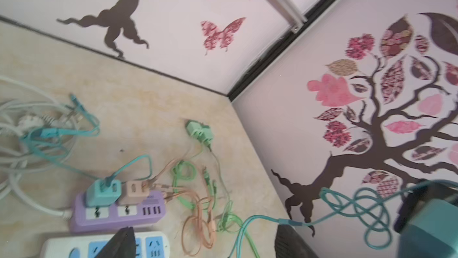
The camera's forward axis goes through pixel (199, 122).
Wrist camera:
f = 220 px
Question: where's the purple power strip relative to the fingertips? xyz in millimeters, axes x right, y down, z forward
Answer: (-145, 105, 261)

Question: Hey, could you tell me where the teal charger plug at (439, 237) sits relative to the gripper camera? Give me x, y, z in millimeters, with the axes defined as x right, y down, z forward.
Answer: (151, 74, 140)

